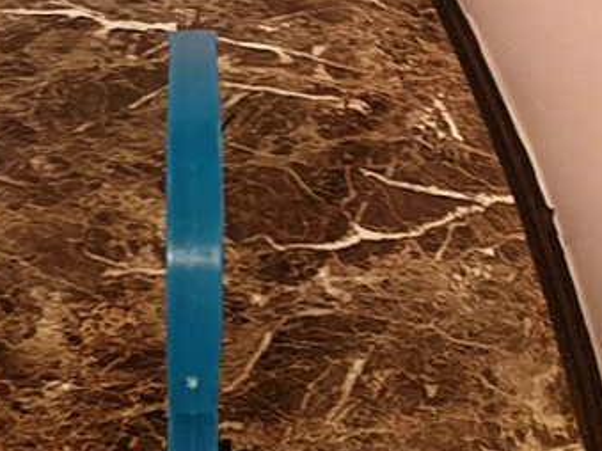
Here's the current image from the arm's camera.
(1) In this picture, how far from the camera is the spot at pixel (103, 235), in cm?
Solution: 32.8 centimetres.
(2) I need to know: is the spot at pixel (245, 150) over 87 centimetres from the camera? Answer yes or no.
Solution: No.
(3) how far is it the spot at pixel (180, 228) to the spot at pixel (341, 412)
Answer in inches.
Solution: 10.2 inches.
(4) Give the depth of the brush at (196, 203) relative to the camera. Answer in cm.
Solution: 7.9 centimetres.
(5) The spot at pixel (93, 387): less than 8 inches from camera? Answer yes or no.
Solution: No.
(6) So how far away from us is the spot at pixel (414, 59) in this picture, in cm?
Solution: 46.8 centimetres.
